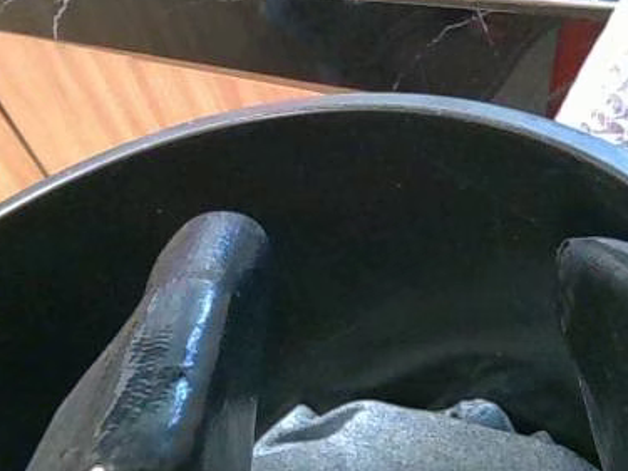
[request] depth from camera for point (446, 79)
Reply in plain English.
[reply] The camera is 51.0cm from point (446, 79).
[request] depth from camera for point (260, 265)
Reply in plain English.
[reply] The camera is 8.9cm from point (260, 265).
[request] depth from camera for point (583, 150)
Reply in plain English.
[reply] The camera is 16.8cm from point (583, 150).
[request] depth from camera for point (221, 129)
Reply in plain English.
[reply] The camera is 24.2cm from point (221, 129).
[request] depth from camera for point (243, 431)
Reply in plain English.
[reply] The camera is 7.8cm from point (243, 431).
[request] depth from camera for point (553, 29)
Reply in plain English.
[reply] The camera is 41.4cm from point (553, 29).
